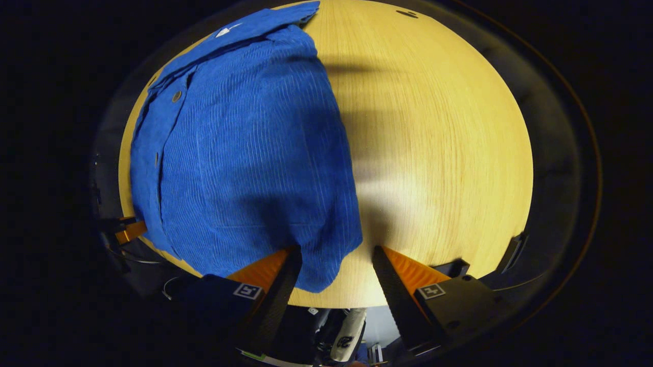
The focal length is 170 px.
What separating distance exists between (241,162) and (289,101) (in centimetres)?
7.1

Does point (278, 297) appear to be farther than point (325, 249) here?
No

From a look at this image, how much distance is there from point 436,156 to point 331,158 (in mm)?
93

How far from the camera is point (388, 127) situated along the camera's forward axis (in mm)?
122

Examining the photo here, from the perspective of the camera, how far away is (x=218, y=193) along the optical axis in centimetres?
13.3

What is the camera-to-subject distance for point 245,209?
0.129m

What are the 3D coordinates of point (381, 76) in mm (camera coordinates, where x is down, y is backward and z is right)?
(-115, -118, 51)

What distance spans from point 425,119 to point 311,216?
5.39 inches

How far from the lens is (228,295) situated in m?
0.053

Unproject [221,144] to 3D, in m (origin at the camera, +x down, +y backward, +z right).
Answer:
(-0.043, -0.131, -0.101)

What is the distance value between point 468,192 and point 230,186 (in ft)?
0.743

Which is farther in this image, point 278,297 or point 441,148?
point 441,148

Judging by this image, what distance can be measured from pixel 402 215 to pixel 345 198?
2.07 inches

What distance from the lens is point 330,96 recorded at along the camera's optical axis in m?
0.117

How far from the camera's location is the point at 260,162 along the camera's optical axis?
126mm

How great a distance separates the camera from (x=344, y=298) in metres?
0.136

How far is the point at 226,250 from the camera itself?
135 millimetres

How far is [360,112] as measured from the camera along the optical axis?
0.124 metres

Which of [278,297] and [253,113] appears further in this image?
[253,113]

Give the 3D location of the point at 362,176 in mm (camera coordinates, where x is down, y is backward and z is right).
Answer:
(-6, -127, 28)

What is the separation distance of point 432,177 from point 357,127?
0.265 feet
